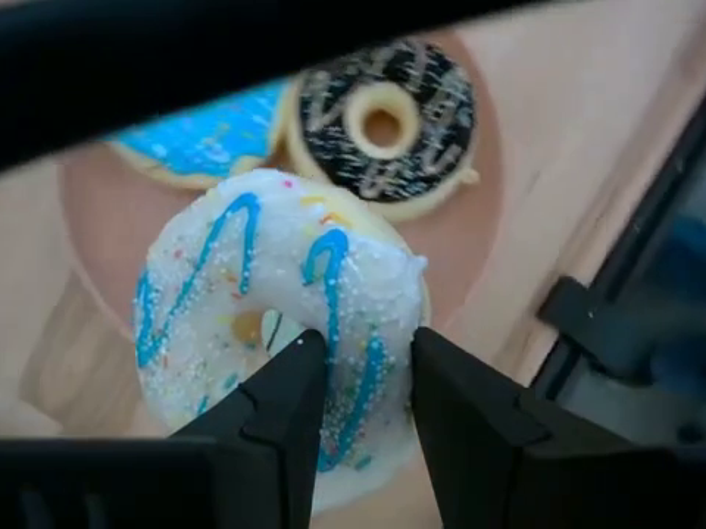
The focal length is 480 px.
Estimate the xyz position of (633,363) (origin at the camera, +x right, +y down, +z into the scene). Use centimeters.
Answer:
(13.8, 4.9, 24.1)

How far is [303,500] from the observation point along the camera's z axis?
3.02 inches

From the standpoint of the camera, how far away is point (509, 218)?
0.239 m

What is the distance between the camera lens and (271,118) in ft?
0.618

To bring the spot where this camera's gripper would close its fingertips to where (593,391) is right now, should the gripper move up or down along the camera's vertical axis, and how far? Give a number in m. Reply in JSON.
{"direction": "down", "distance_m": 0.043}

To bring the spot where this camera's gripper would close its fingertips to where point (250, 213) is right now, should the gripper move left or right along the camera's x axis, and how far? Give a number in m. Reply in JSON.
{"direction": "left", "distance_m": 0.027}

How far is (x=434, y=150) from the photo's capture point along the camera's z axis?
198mm

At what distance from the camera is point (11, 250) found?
0.699 ft

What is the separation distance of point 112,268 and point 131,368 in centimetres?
4.8

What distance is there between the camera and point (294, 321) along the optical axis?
10.4 centimetres

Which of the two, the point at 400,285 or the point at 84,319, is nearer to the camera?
the point at 400,285

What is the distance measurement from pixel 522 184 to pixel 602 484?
0.698ft

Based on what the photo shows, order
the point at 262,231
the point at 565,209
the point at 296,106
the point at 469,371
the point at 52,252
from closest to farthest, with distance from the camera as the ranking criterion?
the point at 469,371 < the point at 262,231 < the point at 296,106 < the point at 52,252 < the point at 565,209

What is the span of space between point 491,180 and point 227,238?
0.166m

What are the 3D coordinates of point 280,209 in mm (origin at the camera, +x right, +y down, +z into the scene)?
(-16, -12, 105)

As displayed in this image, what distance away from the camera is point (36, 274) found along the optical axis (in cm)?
21.5

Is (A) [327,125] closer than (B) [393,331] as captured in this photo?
No

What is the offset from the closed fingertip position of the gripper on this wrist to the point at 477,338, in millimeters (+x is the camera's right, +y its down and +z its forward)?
(57, 16, 129)

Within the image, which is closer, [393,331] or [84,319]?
[393,331]

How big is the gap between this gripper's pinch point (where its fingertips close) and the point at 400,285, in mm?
19

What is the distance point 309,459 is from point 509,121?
0.206m

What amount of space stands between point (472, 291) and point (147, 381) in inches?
6.52

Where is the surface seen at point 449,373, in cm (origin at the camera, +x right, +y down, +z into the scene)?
(1.6, 1.8, 8.1)

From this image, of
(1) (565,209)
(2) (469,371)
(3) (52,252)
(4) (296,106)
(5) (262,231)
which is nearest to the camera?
(2) (469,371)

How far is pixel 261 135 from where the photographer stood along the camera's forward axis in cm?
18.8

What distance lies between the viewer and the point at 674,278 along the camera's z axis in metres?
0.248

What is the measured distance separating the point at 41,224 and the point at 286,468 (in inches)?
8.32
